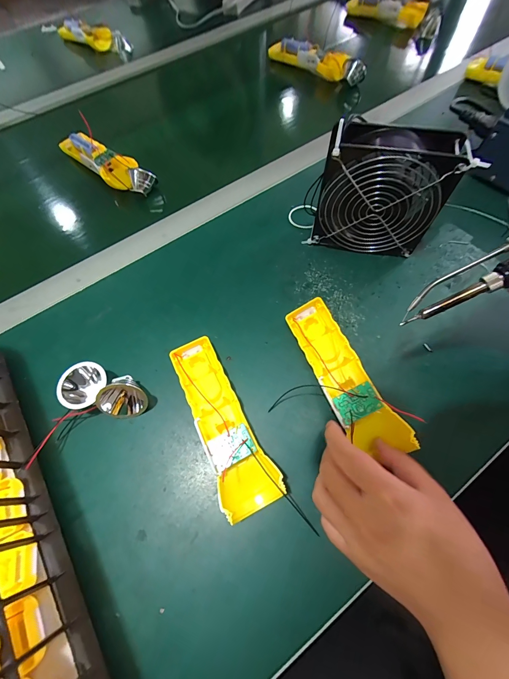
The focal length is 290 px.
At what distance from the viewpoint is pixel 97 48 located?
618 millimetres

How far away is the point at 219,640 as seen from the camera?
216 mm

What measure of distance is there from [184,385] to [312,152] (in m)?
0.38

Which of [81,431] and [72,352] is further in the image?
[72,352]

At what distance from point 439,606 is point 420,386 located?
0.550 feet

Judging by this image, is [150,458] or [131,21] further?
[131,21]

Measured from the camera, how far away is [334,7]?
64.0cm

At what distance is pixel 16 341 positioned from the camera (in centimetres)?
32.3

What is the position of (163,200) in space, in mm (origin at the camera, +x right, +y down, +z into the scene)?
(-139, -212, 445)

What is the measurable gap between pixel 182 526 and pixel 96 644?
0.293ft

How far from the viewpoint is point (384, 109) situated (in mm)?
476

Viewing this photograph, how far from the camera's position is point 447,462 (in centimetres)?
25.5

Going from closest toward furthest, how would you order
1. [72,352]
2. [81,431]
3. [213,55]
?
1. [81,431]
2. [72,352]
3. [213,55]

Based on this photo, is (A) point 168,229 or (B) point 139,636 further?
(A) point 168,229

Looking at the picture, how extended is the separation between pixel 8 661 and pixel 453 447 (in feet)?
1.11

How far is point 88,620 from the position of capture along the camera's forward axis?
217 millimetres

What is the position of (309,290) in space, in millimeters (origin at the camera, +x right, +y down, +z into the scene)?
(64, -57, 340)

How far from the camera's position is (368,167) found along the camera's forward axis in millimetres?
264

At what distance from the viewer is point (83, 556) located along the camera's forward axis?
0.24 metres

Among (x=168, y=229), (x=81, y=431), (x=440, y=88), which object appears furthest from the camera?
(x=440, y=88)

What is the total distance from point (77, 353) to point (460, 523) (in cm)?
36.8

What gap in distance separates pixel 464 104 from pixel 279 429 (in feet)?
1.68

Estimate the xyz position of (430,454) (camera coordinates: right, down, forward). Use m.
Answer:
(0.158, 0.103, 0.260)
